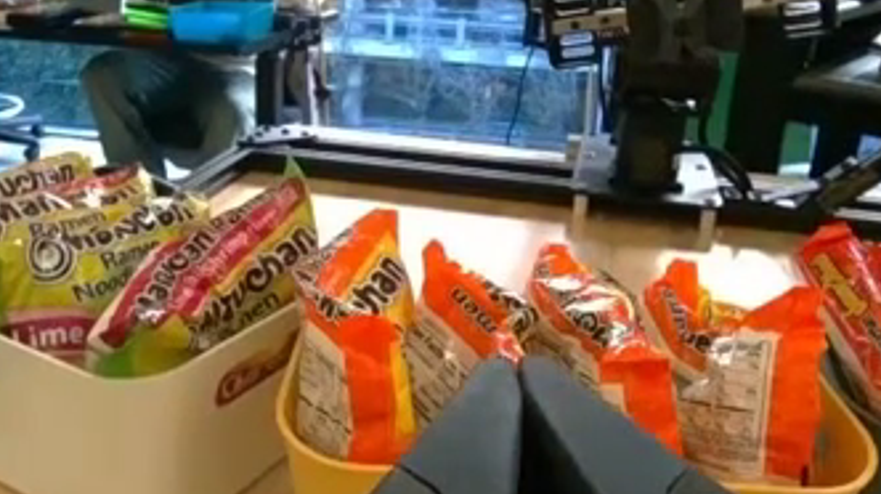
**Question:** What forward advance puts the fingertips level with the orange bin at x=330, y=484? Measure in cm. Answer in a sentence.
**Answer:** In the gripper's forward direction, the gap from the tips to the orange bin at x=330, y=484 measures 14.6 centimeters.

**Question:** Forward distance along the gripper's pointing direction, fingertips to the white bin at x=78, y=428? Measure in cm. Answer in a sentence.
**Answer:** The white bin at x=78, y=428 lies ahead of the gripper tips, along the gripper axis, by 18.1 centimeters.

**Question:** How far do I need to slide sideways to line up with the orange bin at x=330, y=484? Measure in cm. Answer in a sentence.
**Answer:** The lateral move that lines the hand up with the orange bin at x=330, y=484 is 4.4 centimeters left.

**Question:** Where's the white bin at x=78, y=428 relative to the claw, left or right? Answer in a sentence.
**Answer:** Relative to my fingers, the white bin at x=78, y=428 is on my left.

